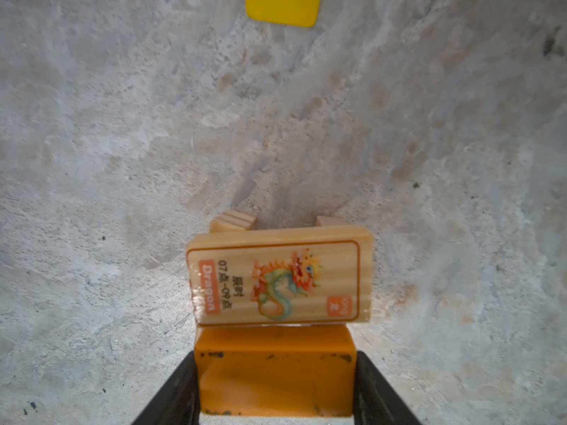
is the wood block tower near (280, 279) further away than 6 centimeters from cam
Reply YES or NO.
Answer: YES
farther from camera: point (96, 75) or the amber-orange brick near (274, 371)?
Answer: It would be point (96, 75).
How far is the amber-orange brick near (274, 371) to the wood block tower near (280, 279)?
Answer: That's roughly 3.1 centimeters.
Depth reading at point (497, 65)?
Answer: 10.7 centimeters from the camera.
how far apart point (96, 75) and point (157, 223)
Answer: Straight line: 6.7 centimeters.
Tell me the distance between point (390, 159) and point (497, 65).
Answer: Just about 5.4 centimeters.
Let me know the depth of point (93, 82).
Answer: Depth: 11.0 centimeters.
